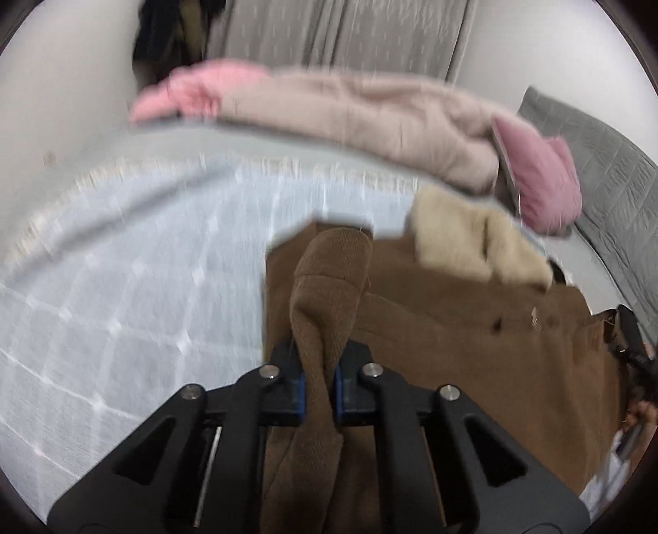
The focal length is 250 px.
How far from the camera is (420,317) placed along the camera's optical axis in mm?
204

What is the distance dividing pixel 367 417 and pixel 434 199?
34.7cm

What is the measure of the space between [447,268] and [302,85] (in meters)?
0.77

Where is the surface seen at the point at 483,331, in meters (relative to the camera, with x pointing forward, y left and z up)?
(0.201, -0.157, -0.067)

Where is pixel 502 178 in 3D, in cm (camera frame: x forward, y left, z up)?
(60.2, -56.4, 26.3)

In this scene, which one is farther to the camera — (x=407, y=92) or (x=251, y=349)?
(x=407, y=92)

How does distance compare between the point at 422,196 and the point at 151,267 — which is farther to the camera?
the point at 422,196

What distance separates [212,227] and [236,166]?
0.19m

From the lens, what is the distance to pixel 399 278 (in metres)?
0.23

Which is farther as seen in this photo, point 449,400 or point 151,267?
point 151,267

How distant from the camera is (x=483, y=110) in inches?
22.73

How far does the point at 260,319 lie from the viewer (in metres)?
0.22

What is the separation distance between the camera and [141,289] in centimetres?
20.6

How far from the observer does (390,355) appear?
17.0 centimetres

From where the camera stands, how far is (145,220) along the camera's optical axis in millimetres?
270

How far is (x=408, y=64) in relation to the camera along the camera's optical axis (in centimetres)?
158.5

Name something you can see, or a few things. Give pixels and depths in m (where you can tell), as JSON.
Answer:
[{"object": "pale blue checked blanket", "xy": [136, 263], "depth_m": 0.226}, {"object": "cream fleece collar", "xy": [473, 242], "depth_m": 0.299}, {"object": "grey quilted cover", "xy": [609, 173]}, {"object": "brown corduroy coat", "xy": [473, 341], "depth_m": 0.192}]

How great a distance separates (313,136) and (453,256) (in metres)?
0.49
